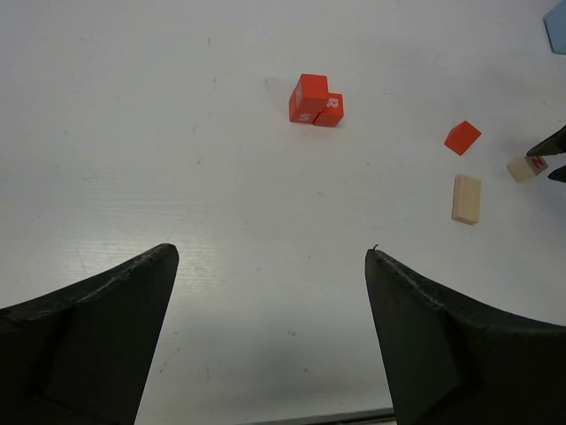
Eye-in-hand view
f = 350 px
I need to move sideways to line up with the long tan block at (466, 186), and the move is two hundred forty-one millimetres to the right.
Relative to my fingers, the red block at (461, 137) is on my right.
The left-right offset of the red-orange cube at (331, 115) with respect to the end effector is sixty millimetres to the right.
